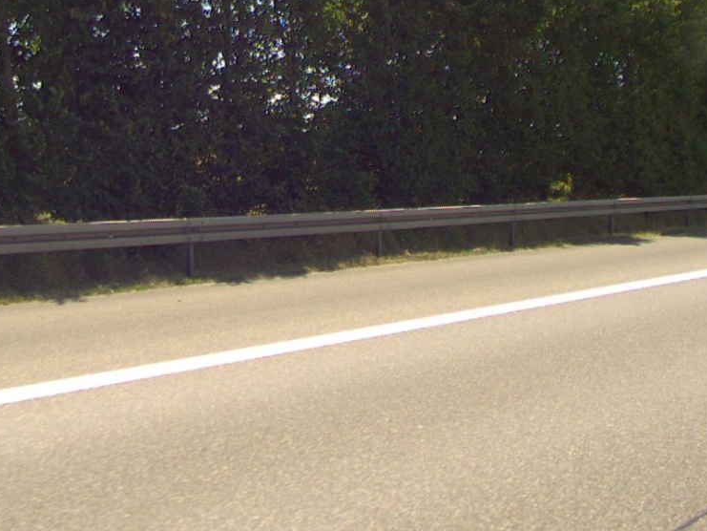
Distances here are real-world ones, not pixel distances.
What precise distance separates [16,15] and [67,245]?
420 centimetres

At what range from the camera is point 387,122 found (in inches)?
763

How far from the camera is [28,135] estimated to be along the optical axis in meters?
12.9

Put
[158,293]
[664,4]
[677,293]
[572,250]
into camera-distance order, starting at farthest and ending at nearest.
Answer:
1. [664,4]
2. [572,250]
3. [677,293]
4. [158,293]

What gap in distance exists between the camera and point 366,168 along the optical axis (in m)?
18.5

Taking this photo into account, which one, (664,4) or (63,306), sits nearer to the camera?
(63,306)

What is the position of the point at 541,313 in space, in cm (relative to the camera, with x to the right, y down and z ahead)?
(175, 42, 971)

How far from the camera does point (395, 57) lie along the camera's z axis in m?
18.9

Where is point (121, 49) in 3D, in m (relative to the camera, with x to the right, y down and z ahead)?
(-3.55, -3.19, 14.04)

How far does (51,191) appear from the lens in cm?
1352

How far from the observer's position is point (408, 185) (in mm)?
19812

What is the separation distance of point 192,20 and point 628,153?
15941mm

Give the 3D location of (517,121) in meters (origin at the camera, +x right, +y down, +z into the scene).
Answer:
(3.69, -3.22, 22.78)

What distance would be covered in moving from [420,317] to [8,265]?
20.0 feet

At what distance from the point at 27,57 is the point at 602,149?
54.8 ft

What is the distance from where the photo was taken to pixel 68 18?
13.6 meters

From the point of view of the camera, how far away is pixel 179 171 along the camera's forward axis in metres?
15.3

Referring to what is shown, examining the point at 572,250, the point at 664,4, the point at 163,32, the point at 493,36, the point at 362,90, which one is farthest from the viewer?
the point at 664,4

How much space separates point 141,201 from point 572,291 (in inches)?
251

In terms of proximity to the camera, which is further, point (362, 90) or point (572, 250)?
point (362, 90)

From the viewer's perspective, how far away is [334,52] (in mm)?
18371

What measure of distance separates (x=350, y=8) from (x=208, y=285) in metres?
9.07

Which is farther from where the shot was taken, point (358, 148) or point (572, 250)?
point (358, 148)
